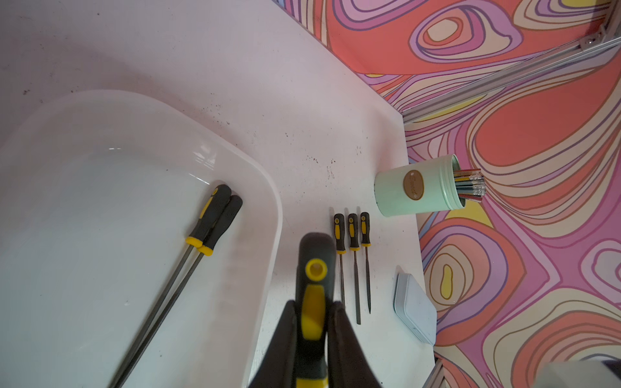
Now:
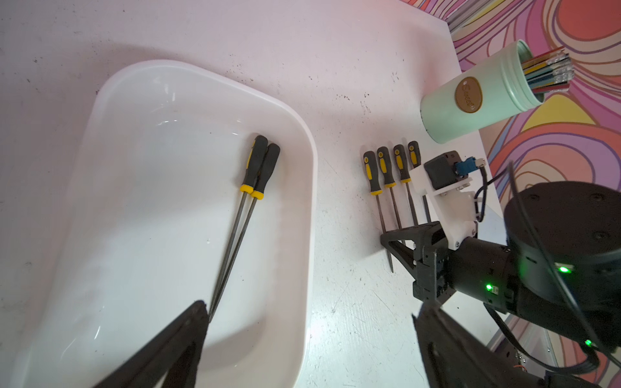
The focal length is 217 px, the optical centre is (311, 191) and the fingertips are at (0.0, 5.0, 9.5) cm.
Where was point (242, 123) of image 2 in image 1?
[208, 168]
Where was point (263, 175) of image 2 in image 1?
[218, 228]
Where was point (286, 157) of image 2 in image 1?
[247, 211]
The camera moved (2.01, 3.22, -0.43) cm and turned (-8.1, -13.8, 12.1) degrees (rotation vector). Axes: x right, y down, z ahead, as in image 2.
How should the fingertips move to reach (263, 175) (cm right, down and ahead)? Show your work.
Match in image 1: (218, 228)
Lens distortion: small, but non-square pixels can throw off triangulation
Depth by eye ≈ 23.5 cm
Right of the camera = (x - centre x) × depth / focal length = (263 - 311) × 23.5 / 217 = -5.2 cm
Down from the camera = (y - centre y) × depth / focal length = (175 - 191) × 23.5 / 217 = -1.7 cm
From the fingertips = (right, down, depth) - fingertips = (-5.2, -1.7, 23.5) - (0.0, 5.0, 9.5) = (-5.2, -6.7, 14.0) cm
Between the fingers? no
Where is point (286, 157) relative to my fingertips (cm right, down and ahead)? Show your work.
Match in image 1: (247, 211)
Lens distortion: small, but non-square pixels can throw off triangulation
Depth by eye ≈ 25.7 cm
Right of the camera ≈ -3.0 cm
Down from the camera ≈ -3.8 cm
From the fingertips = (right, down, depth) - fingertips = (-3.0, -3.8, 25.7) - (0.0, 5.0, 9.5) = (-3.0, -8.8, 16.2) cm
Between the fingers? no
